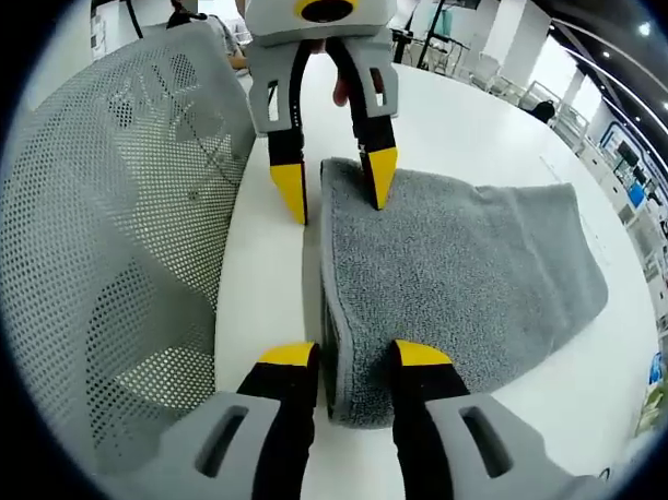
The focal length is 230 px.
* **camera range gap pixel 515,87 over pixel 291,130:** 1723mm
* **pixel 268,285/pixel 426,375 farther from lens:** pixel 268,285
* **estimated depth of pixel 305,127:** 246mm
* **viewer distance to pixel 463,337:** 122mm
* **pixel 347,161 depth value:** 187mm
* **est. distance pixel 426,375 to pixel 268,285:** 107mm
